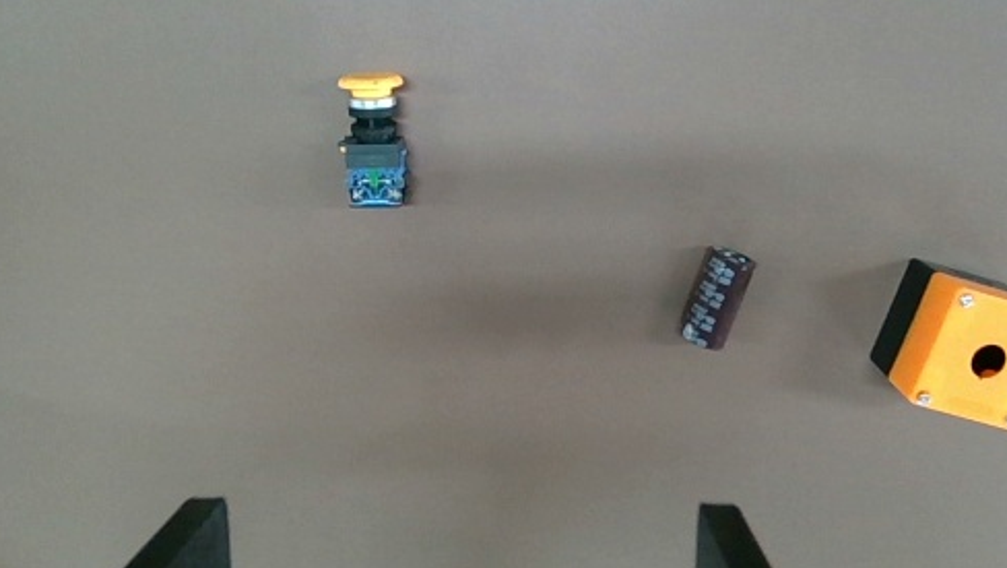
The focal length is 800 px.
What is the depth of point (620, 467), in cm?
56.9
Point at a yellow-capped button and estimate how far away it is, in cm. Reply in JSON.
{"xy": [376, 137], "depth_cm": 48.3}
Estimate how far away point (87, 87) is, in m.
0.500
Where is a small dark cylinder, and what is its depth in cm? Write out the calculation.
Location: (719, 294)
Opposite edges: (697, 343), (733, 251)
Size in the image = sqrt((733 - 697)^2 + (343 - 251)^2) = 99 px
Real size: about 6.5 cm
Distance from the camera = focal length * real size / size in the image = 800 * 6.5 / 99 = 52.5 cm
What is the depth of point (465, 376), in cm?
55.1
